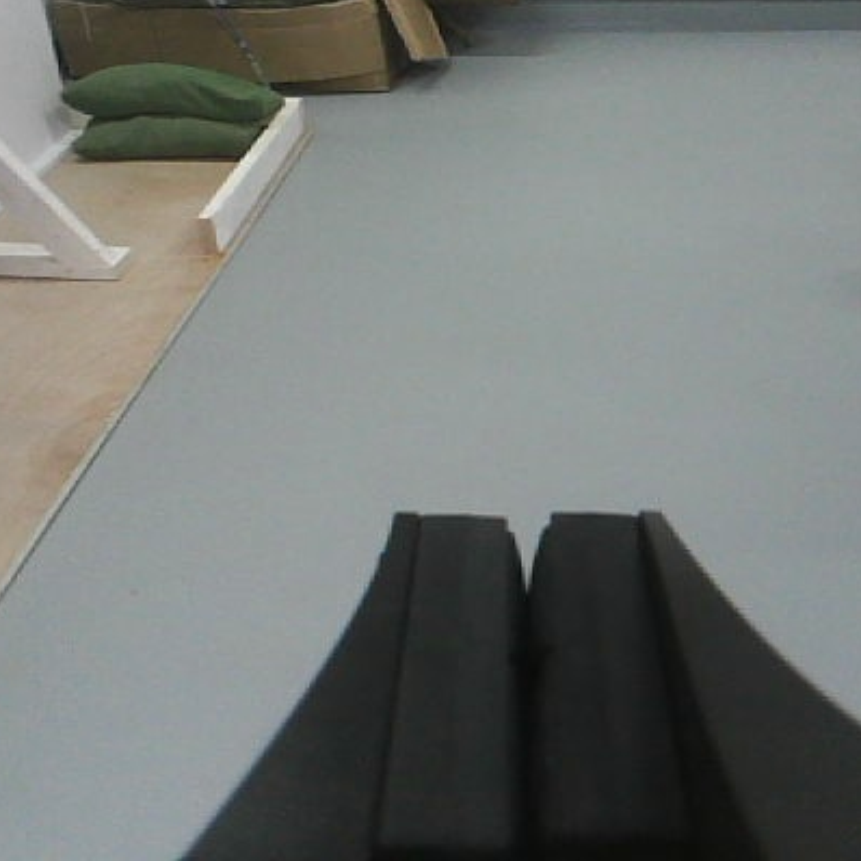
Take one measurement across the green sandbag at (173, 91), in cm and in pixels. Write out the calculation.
Physical span ~ 47.7 cm
Edges: (66, 88), (280, 95)
Span in the image = sqrt((280 - 66)**2 + (95 - 88)**2) = 214 px
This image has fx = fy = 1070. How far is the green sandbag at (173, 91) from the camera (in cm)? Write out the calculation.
Distance from the camera = focal length * physical span / span in the image = 1070 * 47.7 / 214 = 238.5 cm
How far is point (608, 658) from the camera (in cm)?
11.2
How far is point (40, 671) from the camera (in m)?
1.244
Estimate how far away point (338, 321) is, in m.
1.896
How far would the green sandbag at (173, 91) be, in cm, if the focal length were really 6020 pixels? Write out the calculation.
Distance from the camera = focal length * physical span / span in the image = 6020 * 47.7 / 214 = 1341.8 cm
